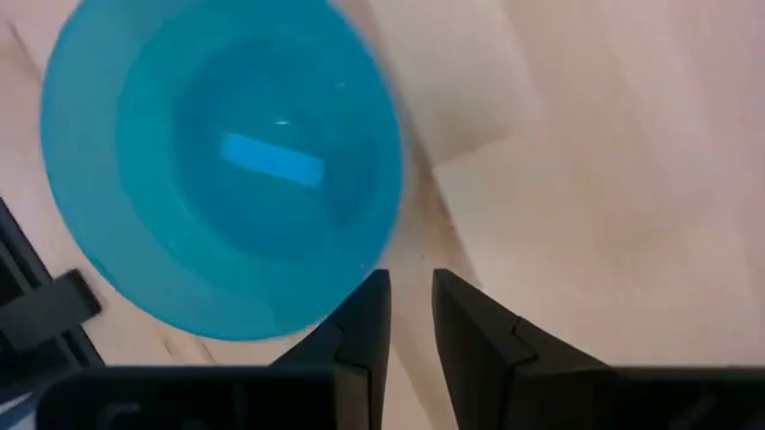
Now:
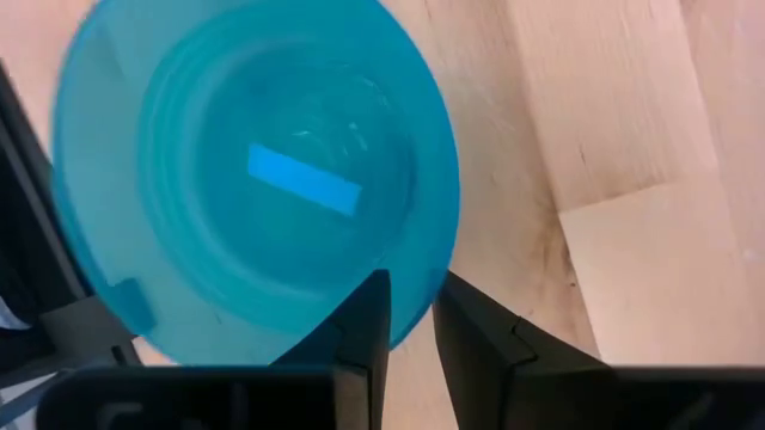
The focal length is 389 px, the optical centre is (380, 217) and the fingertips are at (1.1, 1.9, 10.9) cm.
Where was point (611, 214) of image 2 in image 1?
[472, 165]
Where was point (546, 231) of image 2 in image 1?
[423, 183]
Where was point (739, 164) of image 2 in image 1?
[559, 113]
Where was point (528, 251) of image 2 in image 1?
[411, 200]
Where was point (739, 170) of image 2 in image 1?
[560, 118]
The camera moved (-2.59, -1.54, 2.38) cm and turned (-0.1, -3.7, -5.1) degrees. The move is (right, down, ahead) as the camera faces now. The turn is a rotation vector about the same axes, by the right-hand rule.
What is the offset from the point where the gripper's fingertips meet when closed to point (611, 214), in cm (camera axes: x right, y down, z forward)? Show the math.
In image 1: (472, 165)
Lens distortion: small
With the camera's turn undone = (472, 165) rotated by (0.1, 3.7, 5.1) degrees = (503, 173)
Shift in x = 503 − 611 = -108 px
Pixels from centre = 503 − 380 = 123 px
Depth = (focal length × move right − pixels from centre × move ahead) ÷ shift = (389 × (-2.59) − 123 × 2.38) ÷ (-108) = (-1007.51 − 292.74) ÷ (-108) = -1300.25 ÷ (-108) = 12.0 cm
Right of the camera = (x − centre x) × depth ÷ focal length = (611 − 380) × 12.0 ÷ 389 = 7.1 cm
Down from the camera = (y − centre y) × depth ÷ focal length = (214 − 217) × 12.0 ÷ 389 = -0.1 cm
Offset = (right, down, depth) − fingertips = (7.1, -0.1, 12.0) − (1.1, 1.9, 10.9) = (6.0, -2.0, 1.1) cm
If I closed now, would that point be between the fingertips? no
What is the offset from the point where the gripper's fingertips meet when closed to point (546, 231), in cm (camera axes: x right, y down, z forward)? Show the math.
In image 1: (423, 183)
Lens distortion: small
With the camera's turn undone = (423, 183) rotated by (0.1, 3.7, 5.1) degrees = (452, 187)
Shift in x = 452 − 546 = -94 px
Pixels from centre = 452 − 380 = 72 px
Depth = (focal length × move right − pixels from centre × move ahead) ÷ shift = (389 × (-2.59) − 72 × 2.38) ÷ (-94) = (-1007.51 − 171.36) ÷ (-94) = -1178.87 ÷ (-94) = 12.5 cm
Right of the camera = (x − centre x) × depth ÷ focal length = (546 − 380) × 12.5 ÷ 389 = 5.3 cm
Down from the camera = (y − centre y) × depth ÷ focal length = (231 − 217) × 12.5 ÷ 389 = 0.4 cm
Offset = (right, down, depth) − fingertips = (5.3, 0.4, 12.5) − (1.1, 1.9, 10.9) = (4.2, -1.5, 1.6) cm
If I closed now, would that point be between the fingertips? no
